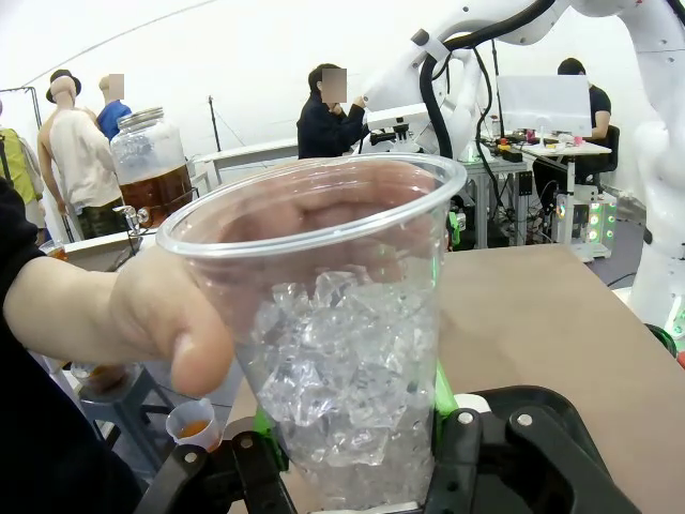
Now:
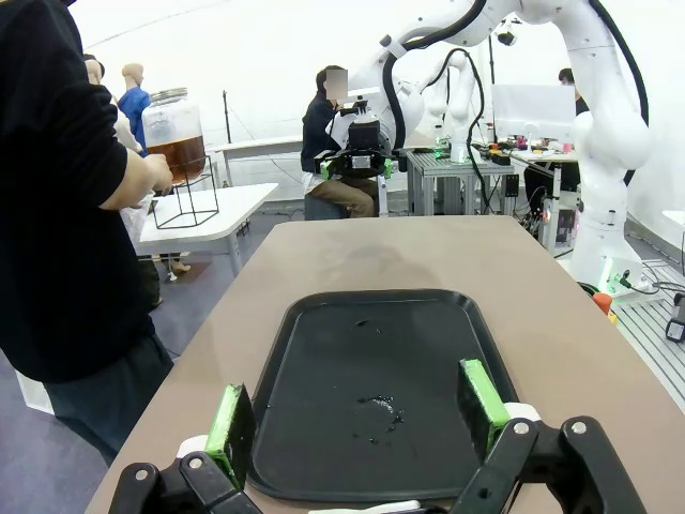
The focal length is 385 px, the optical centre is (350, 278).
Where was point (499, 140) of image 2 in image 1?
[505, 134]
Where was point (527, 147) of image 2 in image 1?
[538, 141]
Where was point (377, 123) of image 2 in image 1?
[420, 152]
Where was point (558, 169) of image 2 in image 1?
[571, 163]
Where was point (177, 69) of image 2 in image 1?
[159, 77]
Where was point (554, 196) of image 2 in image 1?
[569, 191]
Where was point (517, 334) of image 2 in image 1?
[624, 445]
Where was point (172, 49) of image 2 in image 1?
[153, 57]
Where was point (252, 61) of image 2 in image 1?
[237, 64]
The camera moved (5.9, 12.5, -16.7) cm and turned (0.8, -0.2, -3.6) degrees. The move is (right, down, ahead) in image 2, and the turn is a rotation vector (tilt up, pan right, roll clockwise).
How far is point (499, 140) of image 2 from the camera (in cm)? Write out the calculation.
In image 1: (505, 134)
Lens distortion: too large to triangulate
Estimated depth ~ 264.8 cm
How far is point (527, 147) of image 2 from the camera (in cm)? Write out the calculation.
In image 1: (538, 141)
Lens distortion: too large to triangulate
Estimated depth ~ 243.0 cm
